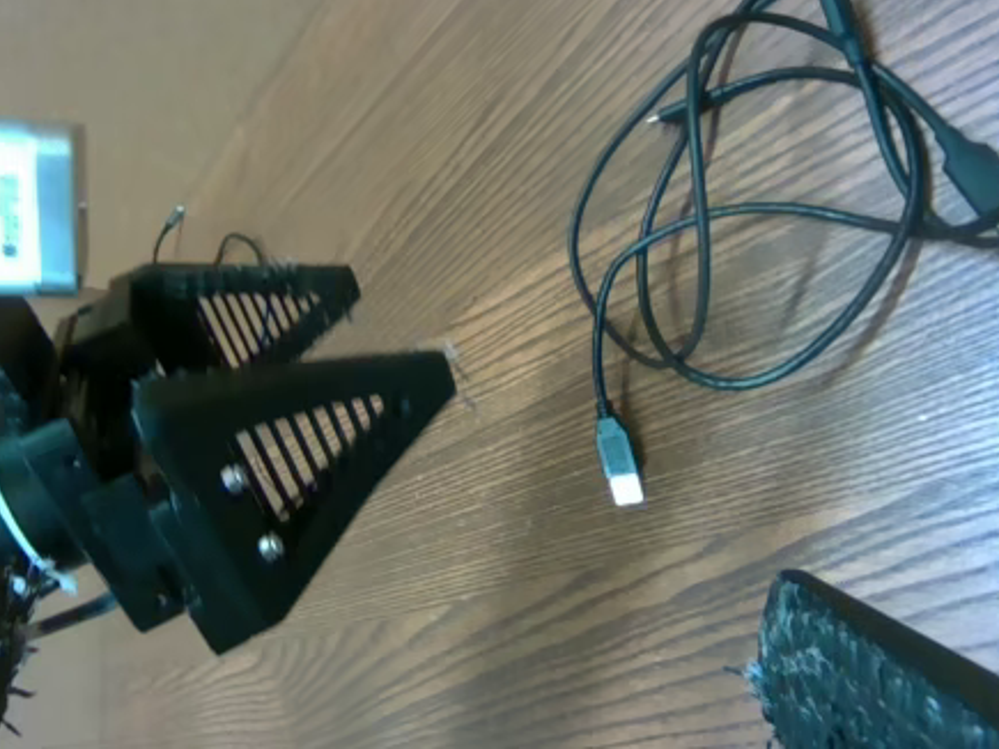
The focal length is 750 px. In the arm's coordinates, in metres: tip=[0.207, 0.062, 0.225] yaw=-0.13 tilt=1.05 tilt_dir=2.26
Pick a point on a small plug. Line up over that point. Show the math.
Small plug: pixel (616, 449)
Going straight down, the gripper lands at: (986, 540)
Offset right in the image: about -0.134 m
Offset up in the image: about 0.034 m
Image right, in the arm's axes = (cos(yaw), sin(yaw)) = (cos(-0.13), sin(-0.13)) = (0.992, -0.130)
Image up, in the arm's axes = (-sin(yaw), cos(yaw)) = (0.130, 0.992)
Move = offset right * image right + offset up * image up = -0.134 * (0.992, -0.130) + 0.034 * (0.130, 0.992) = (-0.129, 0.051) m
New position = tip + move = (0.207, 0.062) + (-0.129, 0.051) = (0.078, 0.113) m
Length of the move = sqrt((-0.129)^2 + 0.051^2) = 0.139 m
Lined up before moving (within 0.02 m)? 0.139 >= 0.02, so no
